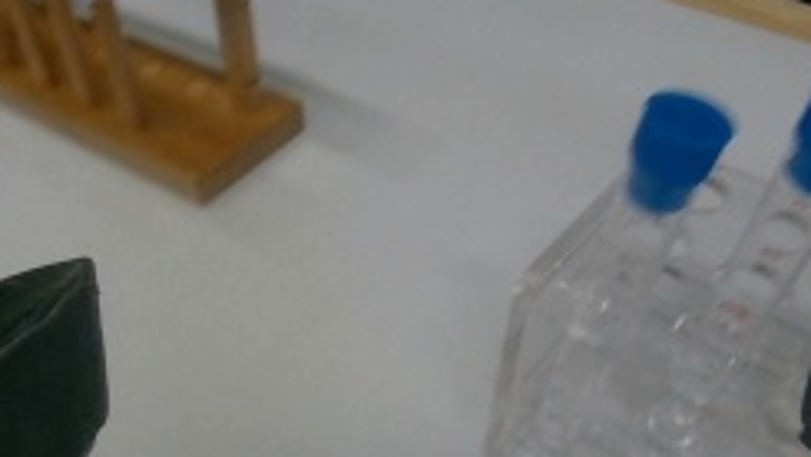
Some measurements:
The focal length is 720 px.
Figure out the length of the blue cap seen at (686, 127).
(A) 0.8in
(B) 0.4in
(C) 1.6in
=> (A)
